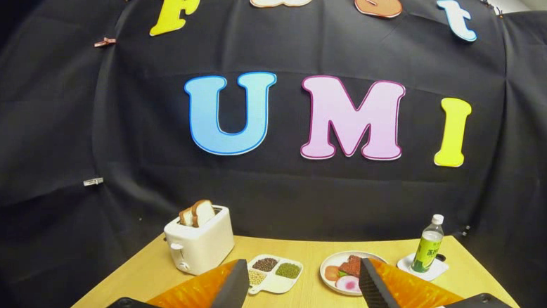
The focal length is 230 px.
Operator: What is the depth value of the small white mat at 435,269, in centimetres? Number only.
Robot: 45
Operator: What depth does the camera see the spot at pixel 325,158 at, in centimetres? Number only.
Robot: 77
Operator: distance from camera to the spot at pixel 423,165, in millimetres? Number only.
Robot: 719
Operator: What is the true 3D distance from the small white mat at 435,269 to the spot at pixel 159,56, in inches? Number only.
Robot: 51
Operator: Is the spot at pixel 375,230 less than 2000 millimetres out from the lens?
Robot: Yes
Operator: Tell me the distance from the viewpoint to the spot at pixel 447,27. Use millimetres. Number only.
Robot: 638
